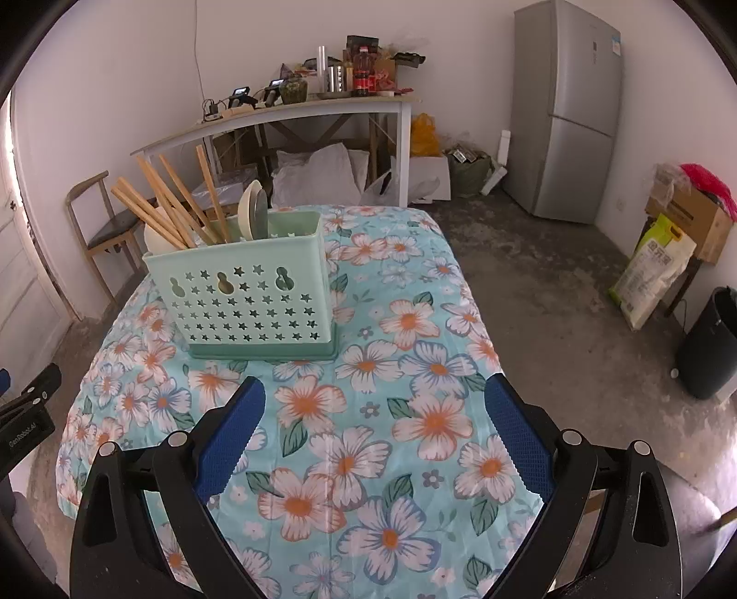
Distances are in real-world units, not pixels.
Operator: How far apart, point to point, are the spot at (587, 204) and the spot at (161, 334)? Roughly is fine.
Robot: 90 inches
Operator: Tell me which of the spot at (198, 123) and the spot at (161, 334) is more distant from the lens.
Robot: The spot at (198, 123)
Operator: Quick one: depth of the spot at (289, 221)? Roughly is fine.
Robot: 10 inches
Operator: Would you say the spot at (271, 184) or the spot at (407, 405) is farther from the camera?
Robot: The spot at (271, 184)
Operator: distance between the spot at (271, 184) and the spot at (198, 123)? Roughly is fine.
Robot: 25 inches
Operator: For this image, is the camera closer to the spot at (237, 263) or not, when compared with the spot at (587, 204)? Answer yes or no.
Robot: Yes
